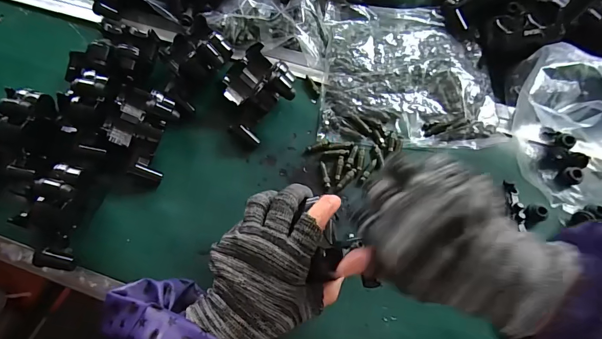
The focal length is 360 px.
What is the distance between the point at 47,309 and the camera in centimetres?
94.4

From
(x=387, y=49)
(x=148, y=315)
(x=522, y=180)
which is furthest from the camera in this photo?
(x=387, y=49)

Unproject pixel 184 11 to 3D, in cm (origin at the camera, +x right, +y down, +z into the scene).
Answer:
(-14.4, -19.5, 43.1)

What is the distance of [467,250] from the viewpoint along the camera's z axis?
207 millimetres

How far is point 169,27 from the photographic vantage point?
0.47 metres

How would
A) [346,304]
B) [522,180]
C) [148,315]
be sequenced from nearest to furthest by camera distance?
[148,315] → [346,304] → [522,180]

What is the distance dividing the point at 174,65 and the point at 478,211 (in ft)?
1.10

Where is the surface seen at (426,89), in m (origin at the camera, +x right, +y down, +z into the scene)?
(0.138, -0.089, 0.408)

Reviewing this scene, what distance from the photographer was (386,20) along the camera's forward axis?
468mm

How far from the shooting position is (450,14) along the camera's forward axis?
0.45 meters

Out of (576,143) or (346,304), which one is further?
(576,143)

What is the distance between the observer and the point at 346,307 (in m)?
0.34

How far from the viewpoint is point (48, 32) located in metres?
0.48

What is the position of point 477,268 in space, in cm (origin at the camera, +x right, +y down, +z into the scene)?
(9.5, 5.4, 20.6)

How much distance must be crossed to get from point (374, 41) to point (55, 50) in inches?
17.45

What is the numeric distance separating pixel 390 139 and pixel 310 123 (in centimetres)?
8.7

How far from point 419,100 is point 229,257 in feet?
0.87

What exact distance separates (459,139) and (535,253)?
20.6 cm

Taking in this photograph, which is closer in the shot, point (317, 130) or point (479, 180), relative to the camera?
point (479, 180)

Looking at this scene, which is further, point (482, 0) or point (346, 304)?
point (482, 0)

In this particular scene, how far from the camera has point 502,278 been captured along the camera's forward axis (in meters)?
0.21

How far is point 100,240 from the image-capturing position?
337mm

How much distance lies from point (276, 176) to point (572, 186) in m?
0.30
